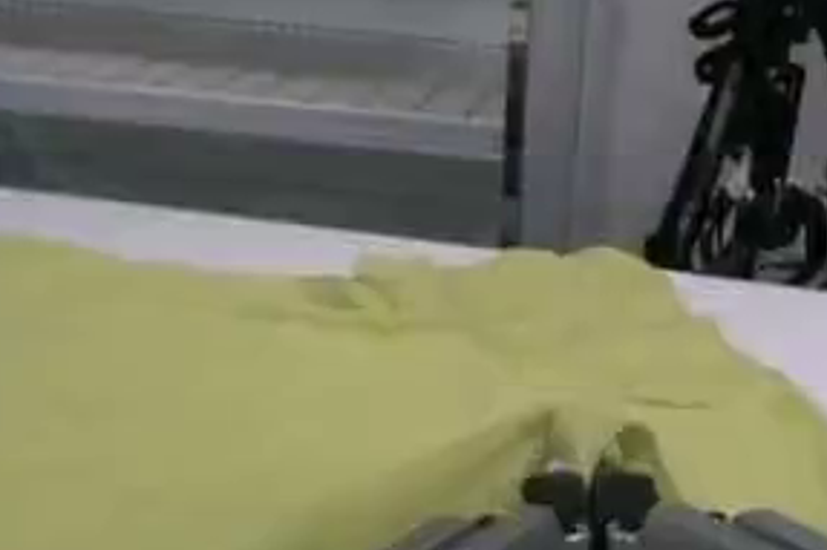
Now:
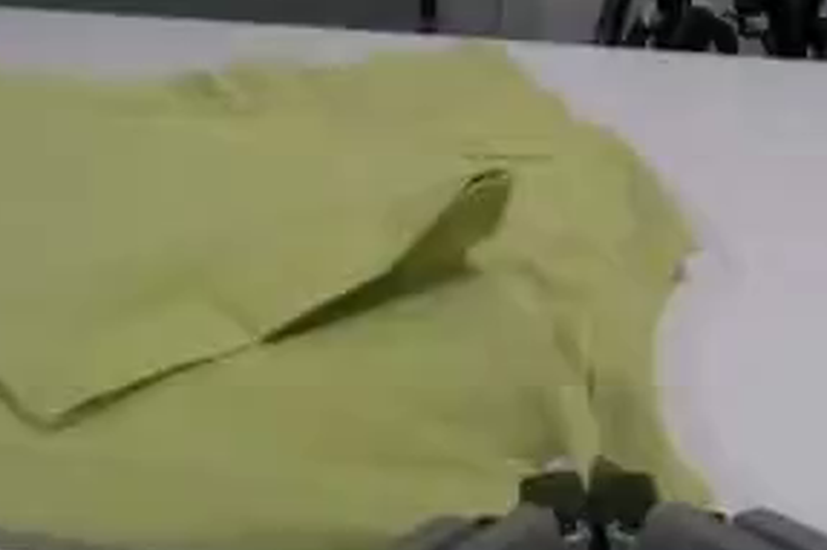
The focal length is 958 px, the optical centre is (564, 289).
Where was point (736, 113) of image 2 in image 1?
out of view
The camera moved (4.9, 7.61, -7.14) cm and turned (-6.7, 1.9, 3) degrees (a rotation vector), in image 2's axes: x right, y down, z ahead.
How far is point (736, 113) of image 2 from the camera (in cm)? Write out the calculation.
Same point in image 1: out of view, so can't triangulate
Estimated depth ≈ 49.2 cm
